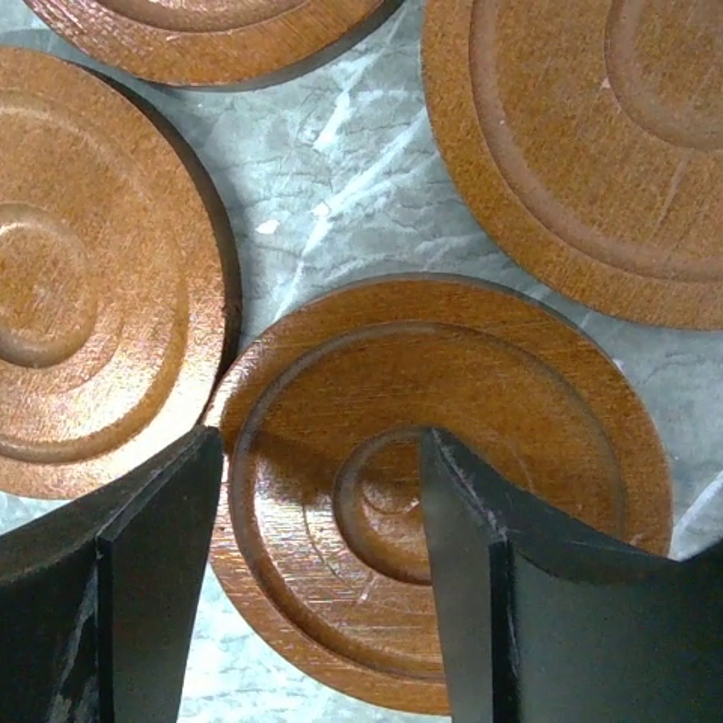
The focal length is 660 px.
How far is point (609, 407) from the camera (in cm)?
13.7
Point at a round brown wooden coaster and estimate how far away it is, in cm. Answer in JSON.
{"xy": [414, 353], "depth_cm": 14.4}
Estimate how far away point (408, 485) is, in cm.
15.4
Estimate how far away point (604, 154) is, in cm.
12.6
